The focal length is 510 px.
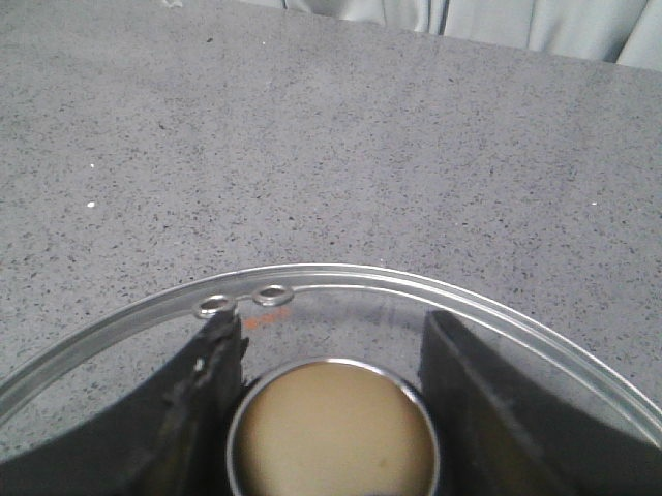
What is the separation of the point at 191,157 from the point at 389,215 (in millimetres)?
147

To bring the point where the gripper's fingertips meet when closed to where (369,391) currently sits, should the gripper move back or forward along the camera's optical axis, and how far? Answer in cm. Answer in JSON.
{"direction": "back", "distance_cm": 3.0}

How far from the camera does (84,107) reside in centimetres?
40.2

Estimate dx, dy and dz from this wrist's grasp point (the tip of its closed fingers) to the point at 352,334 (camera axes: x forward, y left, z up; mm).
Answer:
(135, -11, -20)

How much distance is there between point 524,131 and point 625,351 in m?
0.19

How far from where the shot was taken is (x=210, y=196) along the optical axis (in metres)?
0.33

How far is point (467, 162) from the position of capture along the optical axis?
0.36m

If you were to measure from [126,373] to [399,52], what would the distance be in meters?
0.36

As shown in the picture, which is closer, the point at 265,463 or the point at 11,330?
the point at 265,463

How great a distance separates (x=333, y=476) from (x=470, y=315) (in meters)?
0.11

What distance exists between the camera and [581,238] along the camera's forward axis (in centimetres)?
31.2

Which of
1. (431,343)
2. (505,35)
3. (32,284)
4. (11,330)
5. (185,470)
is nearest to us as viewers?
(185,470)

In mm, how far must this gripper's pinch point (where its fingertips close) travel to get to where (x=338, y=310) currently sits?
143

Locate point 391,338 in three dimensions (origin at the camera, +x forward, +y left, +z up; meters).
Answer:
(0.252, -0.030, -0.055)

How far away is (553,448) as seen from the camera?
0.199 feet

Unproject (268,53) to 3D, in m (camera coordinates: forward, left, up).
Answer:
(0.470, 0.058, 0.160)

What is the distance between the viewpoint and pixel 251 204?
329mm

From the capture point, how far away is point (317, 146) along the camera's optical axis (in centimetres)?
37.3

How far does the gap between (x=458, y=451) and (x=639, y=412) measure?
73 mm

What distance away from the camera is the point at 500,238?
0.31 m

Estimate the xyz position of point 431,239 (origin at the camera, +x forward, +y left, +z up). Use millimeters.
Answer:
(308, -61, -7)

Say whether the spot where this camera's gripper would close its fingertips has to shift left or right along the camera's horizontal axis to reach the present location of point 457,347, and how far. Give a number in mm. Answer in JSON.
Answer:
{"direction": "right", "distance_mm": 23}

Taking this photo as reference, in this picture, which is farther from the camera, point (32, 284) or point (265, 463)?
point (32, 284)

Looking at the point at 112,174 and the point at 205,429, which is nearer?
the point at 205,429

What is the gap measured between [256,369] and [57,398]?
90 millimetres

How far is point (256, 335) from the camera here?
246 mm

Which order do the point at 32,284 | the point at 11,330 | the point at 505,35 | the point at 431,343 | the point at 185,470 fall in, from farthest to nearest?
the point at 505,35, the point at 32,284, the point at 11,330, the point at 431,343, the point at 185,470
